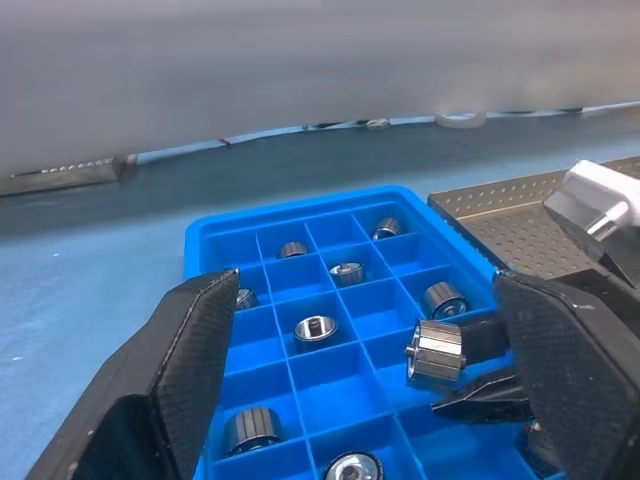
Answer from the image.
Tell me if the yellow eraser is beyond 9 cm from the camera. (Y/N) No yellow eraser in view, so I can't say.
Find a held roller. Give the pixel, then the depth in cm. <436, 352>, 19.9 cm
